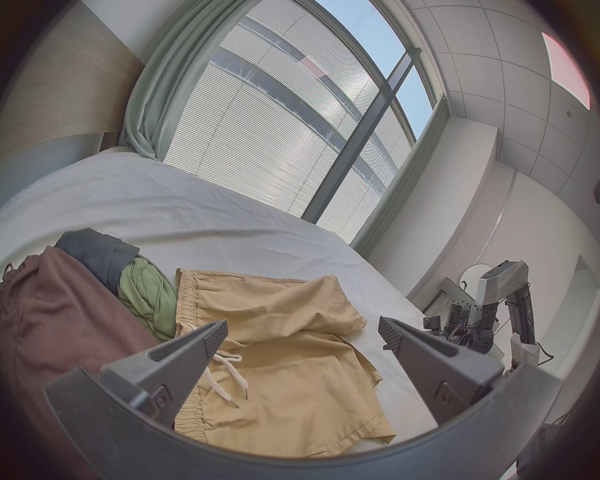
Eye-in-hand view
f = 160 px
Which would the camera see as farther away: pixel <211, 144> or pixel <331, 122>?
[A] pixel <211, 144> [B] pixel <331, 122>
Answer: [B] pixel <331, 122>
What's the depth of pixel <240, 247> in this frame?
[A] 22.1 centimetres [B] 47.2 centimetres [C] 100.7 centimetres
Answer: [B] 47.2 centimetres
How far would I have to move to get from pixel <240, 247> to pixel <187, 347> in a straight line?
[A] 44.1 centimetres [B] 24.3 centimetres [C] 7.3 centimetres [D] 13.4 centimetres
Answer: [A] 44.1 centimetres
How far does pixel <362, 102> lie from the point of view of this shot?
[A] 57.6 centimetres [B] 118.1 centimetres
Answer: [B] 118.1 centimetres
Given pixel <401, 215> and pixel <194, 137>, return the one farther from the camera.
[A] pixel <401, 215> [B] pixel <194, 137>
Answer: [A] pixel <401, 215>
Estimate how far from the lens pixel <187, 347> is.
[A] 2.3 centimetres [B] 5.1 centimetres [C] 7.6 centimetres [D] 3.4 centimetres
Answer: [B] 5.1 centimetres
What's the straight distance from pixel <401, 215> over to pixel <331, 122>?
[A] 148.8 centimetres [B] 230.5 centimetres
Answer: [A] 148.8 centimetres
